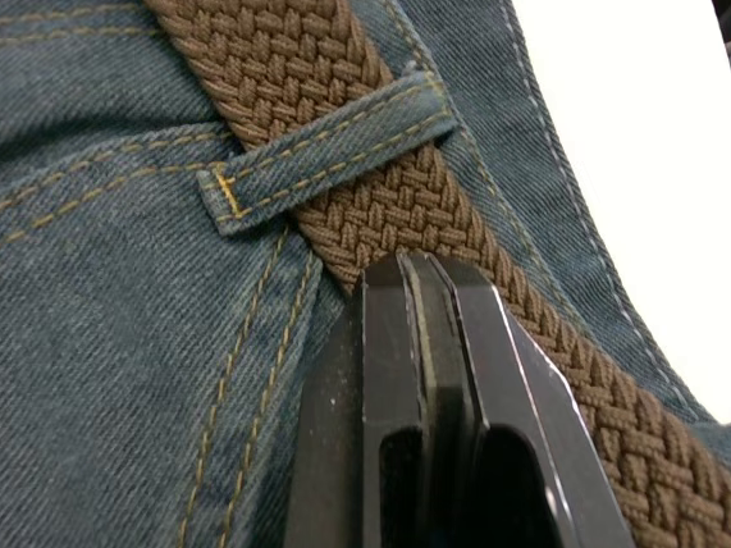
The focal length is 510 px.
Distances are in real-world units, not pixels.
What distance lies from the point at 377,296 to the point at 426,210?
0.027m

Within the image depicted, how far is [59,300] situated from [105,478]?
0.091 ft

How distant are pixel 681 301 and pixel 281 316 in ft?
0.304

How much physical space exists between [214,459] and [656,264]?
10.4cm

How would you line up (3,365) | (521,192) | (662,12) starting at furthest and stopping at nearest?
(662,12)
(521,192)
(3,365)

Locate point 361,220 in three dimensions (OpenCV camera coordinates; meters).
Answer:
(-0.001, -0.010, 0.094)

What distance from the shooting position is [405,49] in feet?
0.340

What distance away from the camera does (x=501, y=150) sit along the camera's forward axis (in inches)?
4.42

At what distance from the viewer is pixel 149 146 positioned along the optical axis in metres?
0.089

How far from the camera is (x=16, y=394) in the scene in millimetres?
74

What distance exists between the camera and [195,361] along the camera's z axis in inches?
3.24

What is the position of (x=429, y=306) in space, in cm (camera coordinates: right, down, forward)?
(0.9, 0.5, 7.1)

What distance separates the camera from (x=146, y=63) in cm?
9.1

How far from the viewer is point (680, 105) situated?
0.454 ft

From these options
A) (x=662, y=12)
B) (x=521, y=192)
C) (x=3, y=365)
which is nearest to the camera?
(x=3, y=365)

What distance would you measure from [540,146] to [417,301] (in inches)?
2.43

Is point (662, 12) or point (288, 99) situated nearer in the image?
point (288, 99)

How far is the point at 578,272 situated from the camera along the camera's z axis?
4.29 inches

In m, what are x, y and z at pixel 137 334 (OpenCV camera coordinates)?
(-0.036, 0.010, 0.081)

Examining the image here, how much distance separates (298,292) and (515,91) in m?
0.069

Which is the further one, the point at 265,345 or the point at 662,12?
the point at 662,12

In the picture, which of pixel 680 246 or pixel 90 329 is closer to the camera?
pixel 90 329

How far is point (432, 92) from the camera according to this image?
0.096 meters
